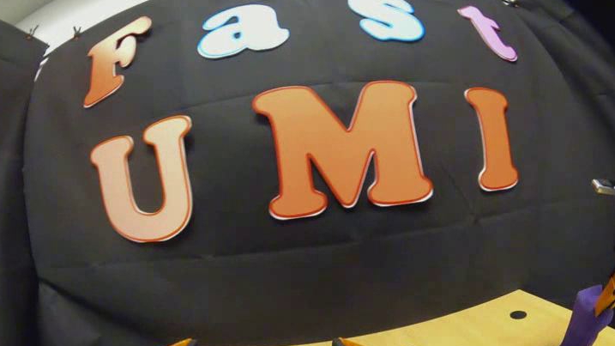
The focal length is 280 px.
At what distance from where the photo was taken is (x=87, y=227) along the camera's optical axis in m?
0.622

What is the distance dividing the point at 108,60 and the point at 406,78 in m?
0.931

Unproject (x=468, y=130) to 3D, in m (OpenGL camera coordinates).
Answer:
(0.437, 0.152, -0.649)

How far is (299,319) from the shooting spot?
0.623 m

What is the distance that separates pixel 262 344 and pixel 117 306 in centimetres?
47.6

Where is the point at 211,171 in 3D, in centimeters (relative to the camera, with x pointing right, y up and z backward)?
(-23.0, 1.0, -63.5)

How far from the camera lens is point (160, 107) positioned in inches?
26.06

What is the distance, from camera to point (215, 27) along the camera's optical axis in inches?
27.62

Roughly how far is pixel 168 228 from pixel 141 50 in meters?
0.663

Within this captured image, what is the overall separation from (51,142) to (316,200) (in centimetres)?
93.3

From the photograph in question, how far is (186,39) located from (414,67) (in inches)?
25.71

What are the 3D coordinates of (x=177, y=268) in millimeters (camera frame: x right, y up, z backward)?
(-340, -276, -617)

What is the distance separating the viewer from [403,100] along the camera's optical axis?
0.645 meters

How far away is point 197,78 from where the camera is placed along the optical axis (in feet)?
2.203

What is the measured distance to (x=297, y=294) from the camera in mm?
623

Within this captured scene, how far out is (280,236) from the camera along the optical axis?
62.6 cm

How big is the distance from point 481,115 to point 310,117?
489 mm

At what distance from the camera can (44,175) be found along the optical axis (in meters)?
0.636
